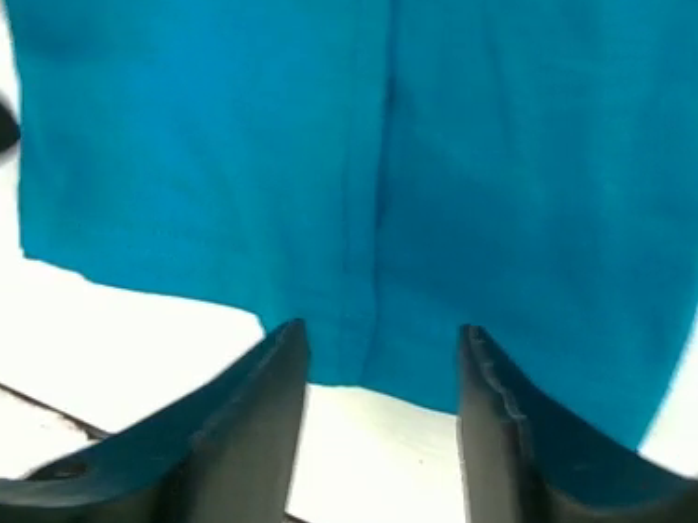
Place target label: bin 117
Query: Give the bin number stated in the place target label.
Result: Bin 117
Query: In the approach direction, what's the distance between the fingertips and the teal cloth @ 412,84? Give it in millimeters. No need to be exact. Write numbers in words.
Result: Sixty-five millimetres.
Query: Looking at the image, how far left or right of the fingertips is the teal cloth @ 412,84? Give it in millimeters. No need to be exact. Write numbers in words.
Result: Six millimetres right.
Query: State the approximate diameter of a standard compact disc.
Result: A standard compact disc is about 12 centimetres across.
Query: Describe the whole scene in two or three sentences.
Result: A blue-teal cloth with a vertical crease or fold covers most of a white surface. Two dark gripper fingers come in from the lower corners, and part of a dark object shows at the left edge. Thin dark lines are visible on the white surface near the bottom left.
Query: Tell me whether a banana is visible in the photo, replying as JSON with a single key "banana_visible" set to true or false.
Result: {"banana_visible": false}
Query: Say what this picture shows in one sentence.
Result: A piece of plain fabric in a blue-teal shade lies on a white surface, with two dark gripper fingers reaching in from the bottom of the view.
